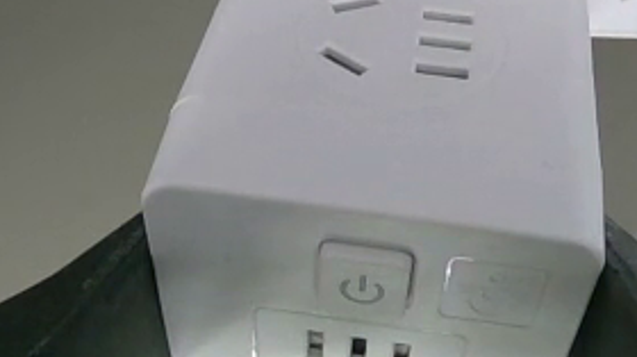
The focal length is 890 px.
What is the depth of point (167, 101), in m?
0.241
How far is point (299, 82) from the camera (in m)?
0.124
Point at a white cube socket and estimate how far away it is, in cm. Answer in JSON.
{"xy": [374, 198], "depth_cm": 11.0}
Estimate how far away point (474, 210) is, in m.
0.110
